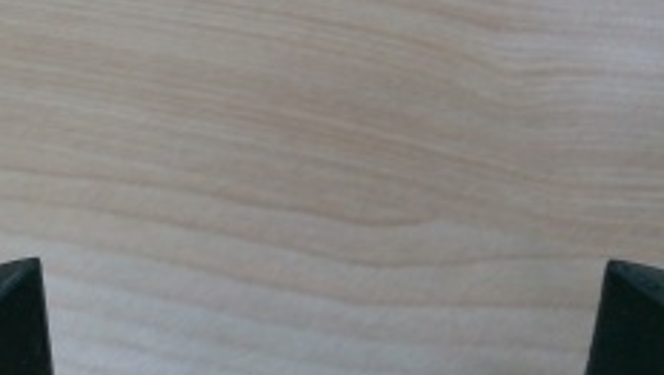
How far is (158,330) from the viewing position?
0.117 metres

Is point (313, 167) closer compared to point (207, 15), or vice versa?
point (313, 167)

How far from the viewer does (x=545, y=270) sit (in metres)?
0.129

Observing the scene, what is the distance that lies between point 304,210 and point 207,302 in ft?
0.096

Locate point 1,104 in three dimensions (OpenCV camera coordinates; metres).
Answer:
(-0.082, -0.021, 0.148)

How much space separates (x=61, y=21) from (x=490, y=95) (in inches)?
4.46

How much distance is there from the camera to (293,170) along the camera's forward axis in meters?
0.140

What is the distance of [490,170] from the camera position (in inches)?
5.62

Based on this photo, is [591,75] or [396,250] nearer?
[396,250]

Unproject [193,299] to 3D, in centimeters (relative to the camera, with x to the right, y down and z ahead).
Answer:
(-2.8, 2.2, 12.1)

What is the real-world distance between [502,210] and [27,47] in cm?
12.6

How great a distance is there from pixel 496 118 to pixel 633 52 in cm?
4.2

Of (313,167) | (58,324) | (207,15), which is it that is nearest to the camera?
(58,324)

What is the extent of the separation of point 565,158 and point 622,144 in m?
0.014

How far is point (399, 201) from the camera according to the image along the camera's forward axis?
0.137 metres

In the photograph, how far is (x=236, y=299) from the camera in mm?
122

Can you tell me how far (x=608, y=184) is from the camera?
14.2cm

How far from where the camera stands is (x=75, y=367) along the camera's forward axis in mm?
111

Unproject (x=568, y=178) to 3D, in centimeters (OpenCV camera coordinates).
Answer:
(5.1, -0.1, 14.2)

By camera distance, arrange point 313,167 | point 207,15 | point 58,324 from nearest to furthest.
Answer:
point 58,324, point 313,167, point 207,15

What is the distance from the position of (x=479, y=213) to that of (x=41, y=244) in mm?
94

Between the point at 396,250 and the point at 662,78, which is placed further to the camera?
the point at 662,78

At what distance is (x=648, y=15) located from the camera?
0.173 metres
